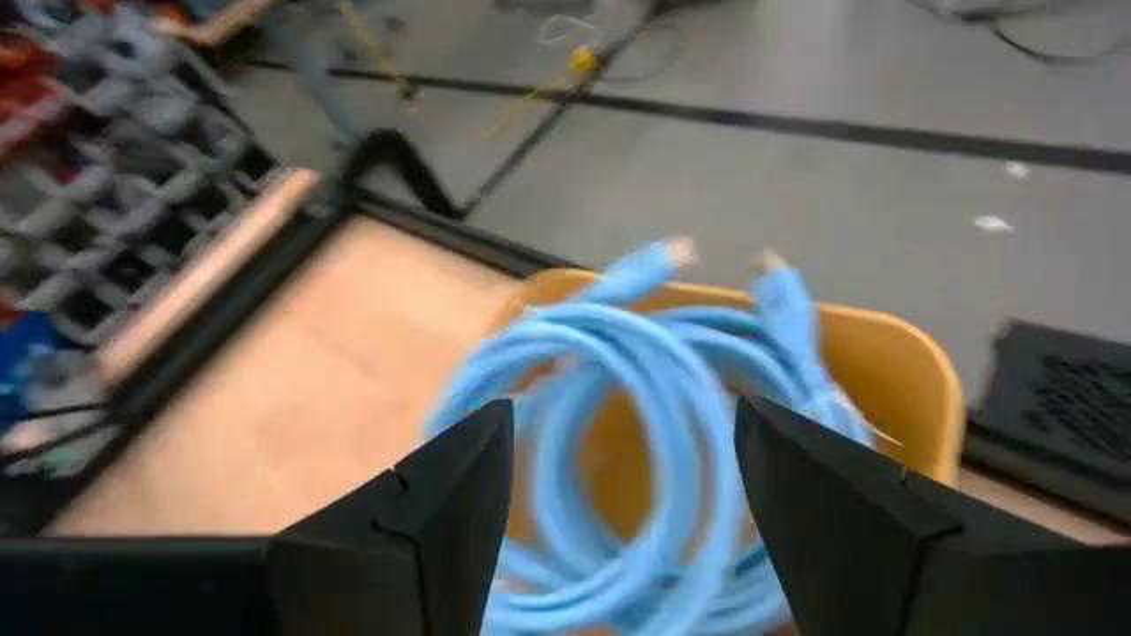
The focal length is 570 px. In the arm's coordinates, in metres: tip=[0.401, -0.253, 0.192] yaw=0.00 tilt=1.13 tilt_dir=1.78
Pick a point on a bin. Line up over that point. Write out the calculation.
Bin: at (889, 364)
Spot straight below the gripper: (743, 593)
Error right in the image ≈ 0.070 m
Error up in the image ≈ 0.071 m
Image right, in the arm's axes = (cos(yaw), sin(yaw)) = (cos(0.00), sin(0.00)) = (1.000, 0.000)
Image up, in the arm's axes = (-sin(yaw), cos(yaw)) = (0.000, 1.000)
Move = error right * image right + error up * image up = 0.070 * (1.000, 0.000) + 0.071 * (0.000, 1.000) = (0.070, 0.071) m
New position = tip + move = (0.401, -0.253) + (0.070, 0.071) = (0.471, -0.182) m
Length of the move = sqrt(0.070^2 + 0.071^2) = 0.100 m
Lined up to begin with (within 0.02 m)? 0.100 >= 0.02, so no
